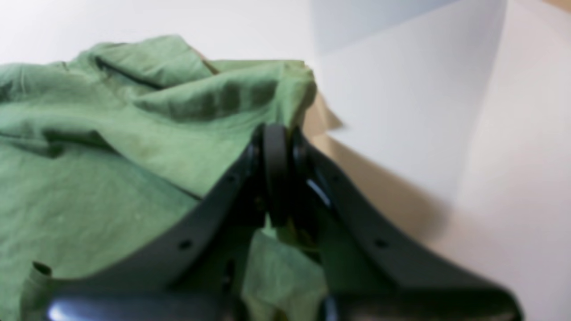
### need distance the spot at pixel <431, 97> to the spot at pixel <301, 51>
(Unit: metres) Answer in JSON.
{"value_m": 0.107}

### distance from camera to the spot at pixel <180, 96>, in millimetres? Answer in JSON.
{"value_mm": 158}

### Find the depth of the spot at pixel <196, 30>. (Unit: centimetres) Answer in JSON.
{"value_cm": 21.4}

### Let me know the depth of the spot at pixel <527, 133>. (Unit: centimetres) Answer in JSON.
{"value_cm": 17.2}

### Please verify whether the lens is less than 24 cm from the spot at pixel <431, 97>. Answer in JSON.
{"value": true}

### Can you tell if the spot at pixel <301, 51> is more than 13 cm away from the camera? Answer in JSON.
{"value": true}

